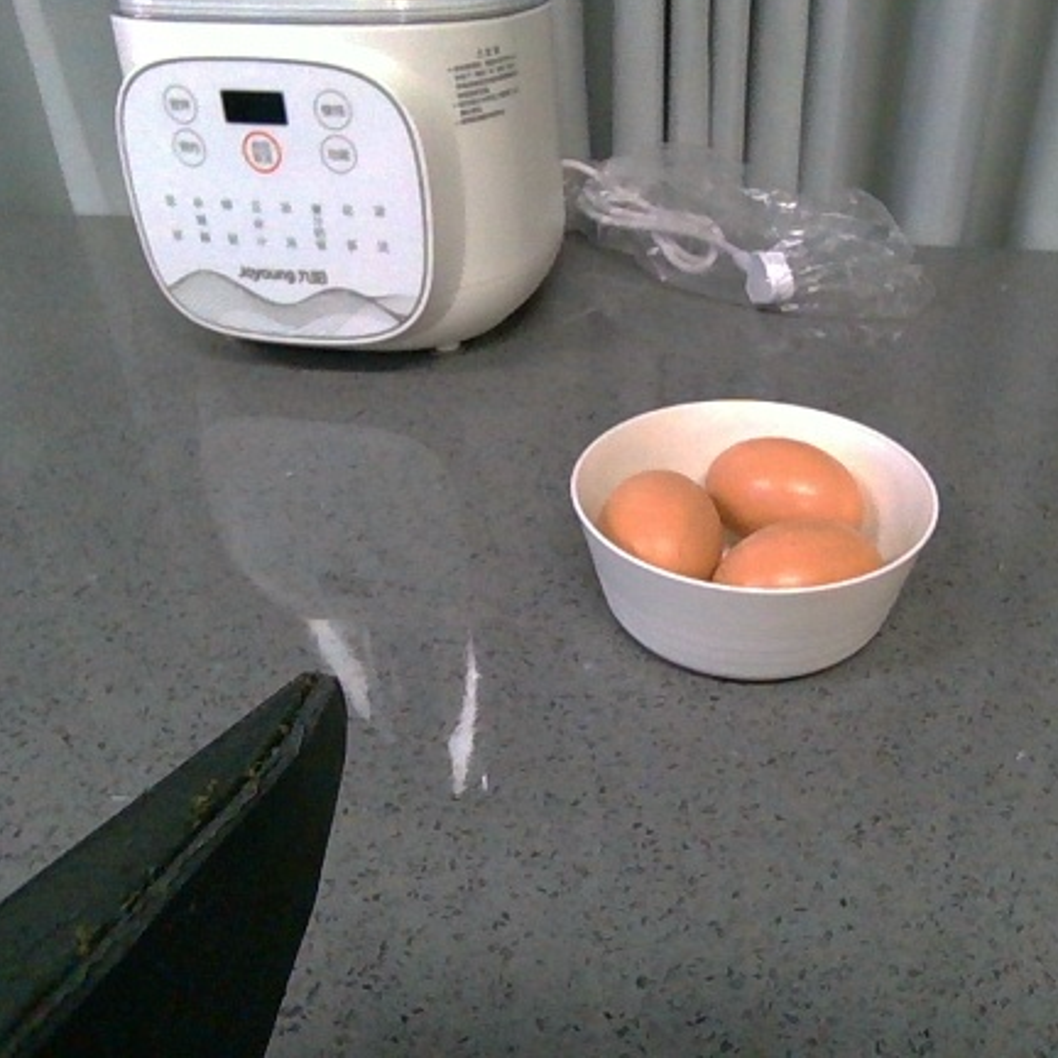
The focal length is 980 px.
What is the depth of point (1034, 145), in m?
0.684
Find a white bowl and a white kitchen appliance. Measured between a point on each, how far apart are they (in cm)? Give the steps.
White bowl: at (721, 630), depth ≈ 28.5 cm
White kitchen appliance: at (339, 150), depth ≈ 43.2 cm
Difference across the image ≈ 24.8 cm
Depth difference = 43.2 - 28.5 = 14.7 cm
Total distance = √(difference across the image² + depth difference²) = √(24.8² + 14.7²) = 28.8 cm
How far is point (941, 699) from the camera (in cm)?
30.0
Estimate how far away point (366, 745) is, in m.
0.281
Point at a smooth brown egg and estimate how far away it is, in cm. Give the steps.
Position in the image: (660, 517)
Edge pixels: (612, 492), (720, 546)
Size in pixels = √((720 - 612)² + (546 - 492)²) = 121 px
Real size ≈ 4.0 cm
Distance = focal length · real size / size in pixels = 980 · 4.0 / 121 = 32.4 cm
